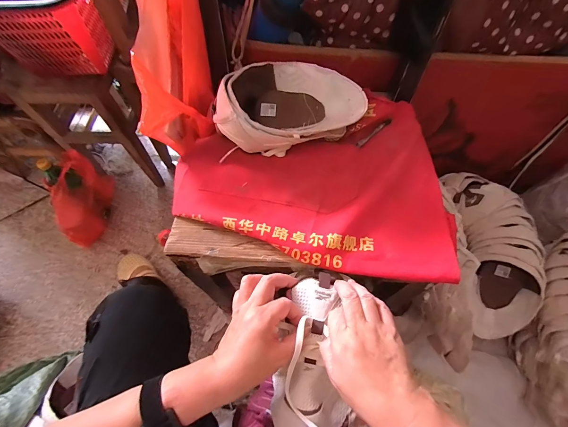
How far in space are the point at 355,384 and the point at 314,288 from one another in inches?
5.02

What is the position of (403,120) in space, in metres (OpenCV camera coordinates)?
(0.219, -0.170, 0.517)

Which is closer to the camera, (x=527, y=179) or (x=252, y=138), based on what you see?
(x=252, y=138)

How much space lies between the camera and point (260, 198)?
46.1 centimetres

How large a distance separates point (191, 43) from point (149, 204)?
2.296 ft

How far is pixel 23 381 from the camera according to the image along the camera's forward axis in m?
0.621

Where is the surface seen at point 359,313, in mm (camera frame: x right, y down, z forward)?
(87, 115, 322)

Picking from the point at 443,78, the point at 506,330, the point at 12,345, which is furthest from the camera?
the point at 12,345

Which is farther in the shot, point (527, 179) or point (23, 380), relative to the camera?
point (527, 179)

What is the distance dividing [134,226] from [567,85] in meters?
1.229

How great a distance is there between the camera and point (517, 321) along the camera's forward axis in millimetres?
637

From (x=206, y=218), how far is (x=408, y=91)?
1.433 ft

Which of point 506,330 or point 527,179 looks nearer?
point 506,330

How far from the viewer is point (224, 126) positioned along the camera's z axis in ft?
1.471

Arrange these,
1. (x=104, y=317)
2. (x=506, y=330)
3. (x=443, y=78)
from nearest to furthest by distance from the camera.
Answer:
(x=104, y=317), (x=443, y=78), (x=506, y=330)

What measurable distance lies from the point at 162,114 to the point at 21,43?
1.495 feet

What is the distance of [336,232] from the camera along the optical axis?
415mm

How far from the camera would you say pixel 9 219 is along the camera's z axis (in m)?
0.927

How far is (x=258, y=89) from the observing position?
1.592 ft

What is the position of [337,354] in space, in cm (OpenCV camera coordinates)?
(5.9, 15.5, 30.7)

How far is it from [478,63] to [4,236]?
1.390 m

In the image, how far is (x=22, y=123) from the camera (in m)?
0.800

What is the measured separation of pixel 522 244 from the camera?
615mm
